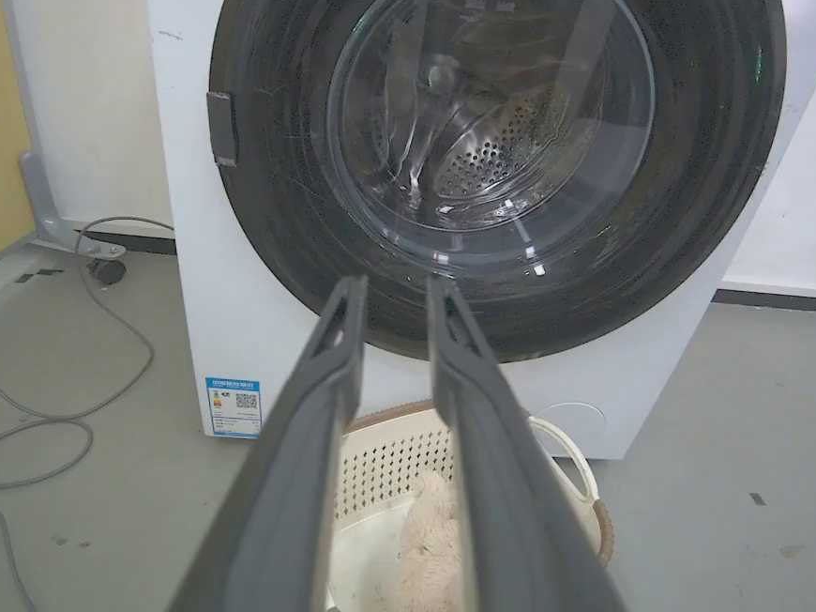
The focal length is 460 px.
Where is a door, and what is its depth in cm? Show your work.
Pixel: (709, 125)
Opposite edges: (212, 148), (768, 148)
Apparent size = 768 − 212 = 556 px
Real size ≈ 48.5 cm
Distance = focal length × real size ÷ apparent size = 460 × 48.5 ÷ 556 = 40.1 cm
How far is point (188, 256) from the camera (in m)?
0.497
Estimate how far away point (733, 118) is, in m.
0.385
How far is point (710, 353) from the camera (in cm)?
98.5
